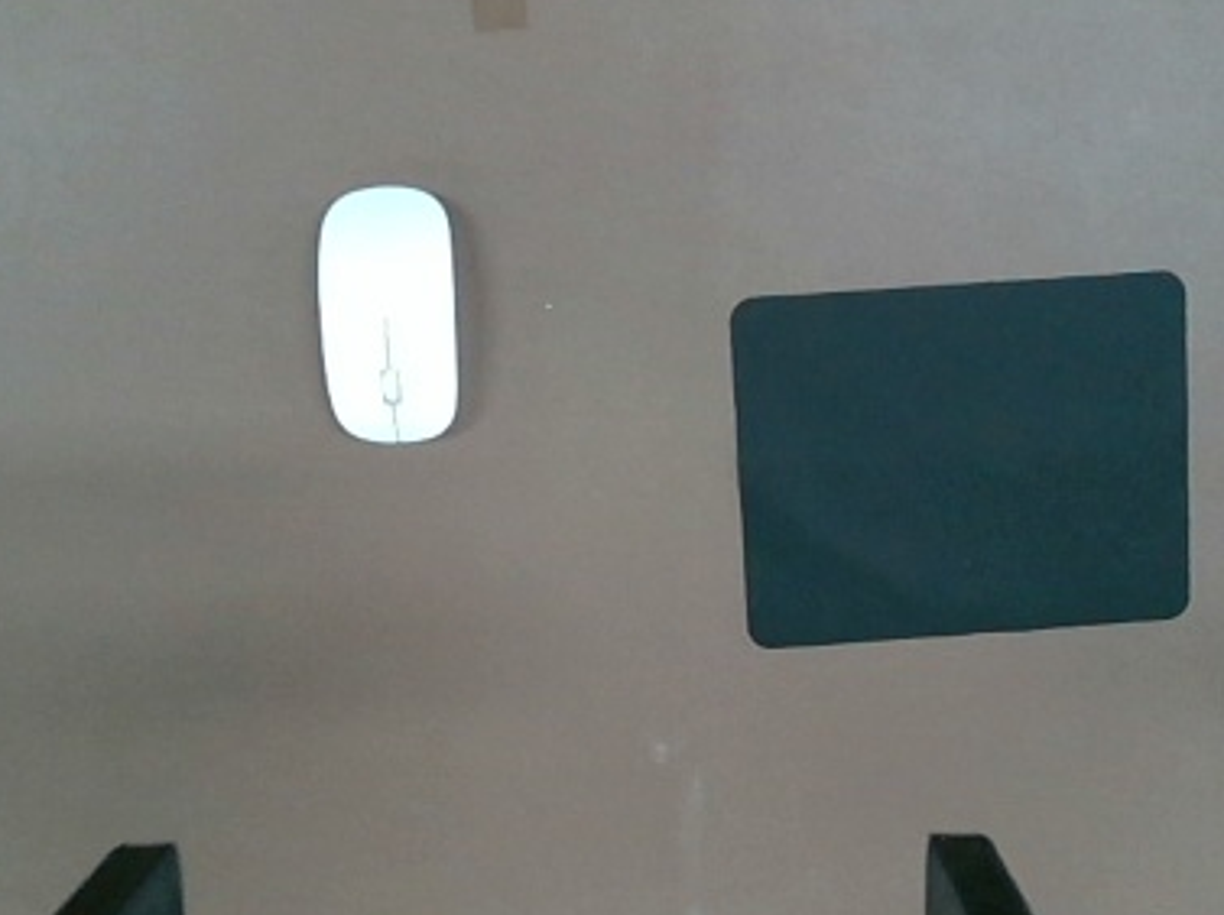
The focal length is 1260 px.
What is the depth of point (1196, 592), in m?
0.587
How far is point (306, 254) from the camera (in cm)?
55.6
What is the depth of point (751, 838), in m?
0.600
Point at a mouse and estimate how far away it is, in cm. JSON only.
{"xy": [387, 251], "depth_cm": 55.1}
